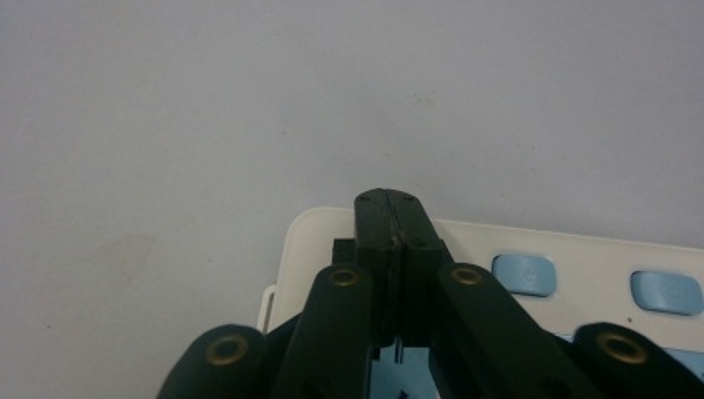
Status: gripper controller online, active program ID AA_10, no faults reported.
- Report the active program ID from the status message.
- The active program ID is AA_10.
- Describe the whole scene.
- A black gripper with its jaws together reaches in from the bottom of the view. Beneath it is part of a cream-coloured object with rounded corners and light blue button-like pieces. The rest of the view is a plain, pale grey surface with a few faint marks.
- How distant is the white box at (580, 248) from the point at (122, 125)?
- 0.189 meters.
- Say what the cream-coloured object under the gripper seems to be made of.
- It seems to be made of smooth, hard plastic.
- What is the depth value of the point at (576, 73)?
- 0.169 meters.
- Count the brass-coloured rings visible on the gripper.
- Four brass-coloured rings.
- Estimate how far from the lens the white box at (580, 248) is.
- 0.110 meters.
